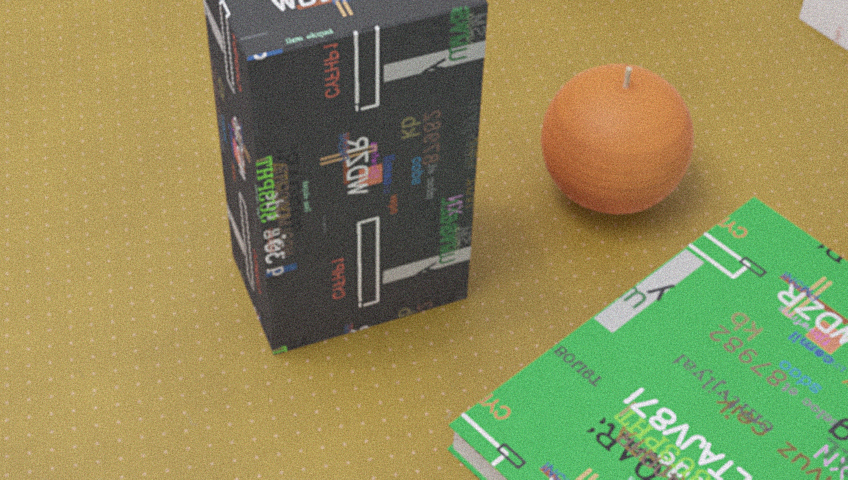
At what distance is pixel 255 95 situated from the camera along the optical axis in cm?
48.3

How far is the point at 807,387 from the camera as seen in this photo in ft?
1.85

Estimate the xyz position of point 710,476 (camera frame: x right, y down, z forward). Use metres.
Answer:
(0.108, 0.089, 0.534)

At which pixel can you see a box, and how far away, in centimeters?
(347, 156), 52.1 centimeters

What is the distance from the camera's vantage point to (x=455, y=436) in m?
0.55

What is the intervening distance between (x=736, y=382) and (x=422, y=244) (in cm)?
13.6

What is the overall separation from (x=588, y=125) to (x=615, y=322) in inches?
3.40

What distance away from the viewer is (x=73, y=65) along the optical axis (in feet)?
2.32

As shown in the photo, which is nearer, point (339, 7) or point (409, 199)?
point (339, 7)

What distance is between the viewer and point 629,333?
580mm

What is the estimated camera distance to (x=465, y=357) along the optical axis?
1.939 ft

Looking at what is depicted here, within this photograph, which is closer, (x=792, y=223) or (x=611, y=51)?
(x=792, y=223)

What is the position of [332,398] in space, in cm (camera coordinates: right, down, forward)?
(-3.7, 6.4, 57.5)

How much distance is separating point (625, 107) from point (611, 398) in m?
0.13

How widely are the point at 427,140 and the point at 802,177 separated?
22.2 cm

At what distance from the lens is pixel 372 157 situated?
1.727 feet

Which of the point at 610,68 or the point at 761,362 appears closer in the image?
the point at 761,362

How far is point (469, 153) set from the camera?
1.789 ft
